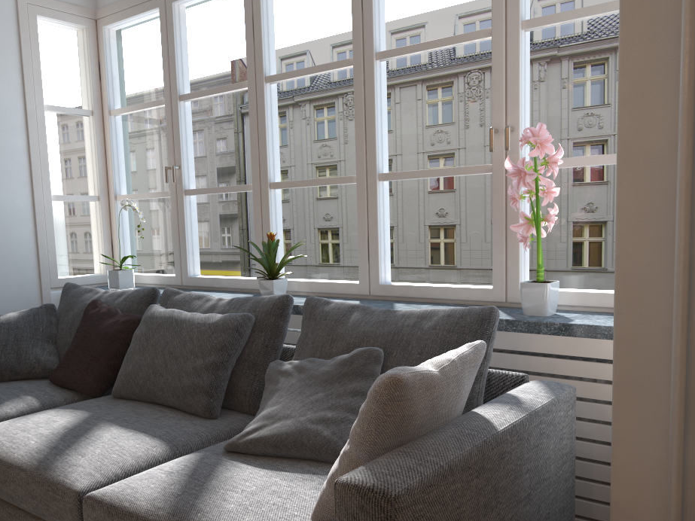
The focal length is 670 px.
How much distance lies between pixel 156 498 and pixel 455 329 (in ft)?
3.41

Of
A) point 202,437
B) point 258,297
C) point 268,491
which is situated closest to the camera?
point 268,491

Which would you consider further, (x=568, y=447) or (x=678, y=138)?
(x=568, y=447)

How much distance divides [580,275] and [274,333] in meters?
55.6

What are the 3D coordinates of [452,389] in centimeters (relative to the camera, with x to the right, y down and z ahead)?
(26, 32, 164)

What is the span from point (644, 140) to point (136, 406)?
2.14 m

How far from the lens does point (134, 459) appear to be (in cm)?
214

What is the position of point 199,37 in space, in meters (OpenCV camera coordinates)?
(-6.21, -9.32, 28.72)

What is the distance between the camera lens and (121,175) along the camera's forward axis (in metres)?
38.4

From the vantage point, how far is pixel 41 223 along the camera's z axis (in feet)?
13.1

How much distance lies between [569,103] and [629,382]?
189 feet

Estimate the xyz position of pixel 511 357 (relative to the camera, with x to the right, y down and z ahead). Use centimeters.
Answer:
(59, 35, 235)

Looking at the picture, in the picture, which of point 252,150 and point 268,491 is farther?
point 252,150

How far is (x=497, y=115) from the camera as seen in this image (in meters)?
2.68

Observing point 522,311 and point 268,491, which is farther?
point 522,311

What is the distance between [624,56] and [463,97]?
60.3 meters

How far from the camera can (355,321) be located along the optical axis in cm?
240

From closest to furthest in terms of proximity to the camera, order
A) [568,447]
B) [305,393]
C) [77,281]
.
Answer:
[568,447]
[305,393]
[77,281]

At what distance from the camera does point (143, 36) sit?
29102 millimetres

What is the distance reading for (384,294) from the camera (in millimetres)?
3065

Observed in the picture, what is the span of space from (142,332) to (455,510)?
189 centimetres

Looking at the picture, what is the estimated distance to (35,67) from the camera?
400 centimetres

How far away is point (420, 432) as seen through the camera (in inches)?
61.9
